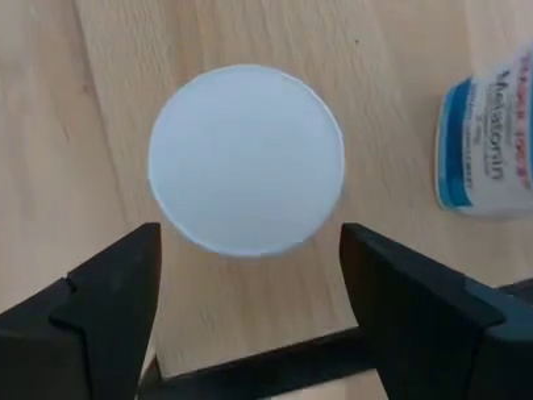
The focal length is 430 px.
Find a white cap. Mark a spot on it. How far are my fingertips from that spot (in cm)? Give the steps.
Where the fingertips would meet: pixel (256, 239), depth ≈ 10.9 cm
White cap: pixel (246, 149), depth ≈ 9.9 cm
Ahead = object depth - fingertip depth = 9.9 - 10.9 = -1.0 cm
Right of the fingertips ≈ -0.3 cm
Down from the fingertips ≈ -2.2 cm
Total distance = √(ahead² + right² + down²) = √((-1.0)² + (-0.3)² + (-2.2)²) = 2.4 cm
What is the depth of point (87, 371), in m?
0.06
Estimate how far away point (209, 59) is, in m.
0.17
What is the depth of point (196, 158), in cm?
9.9
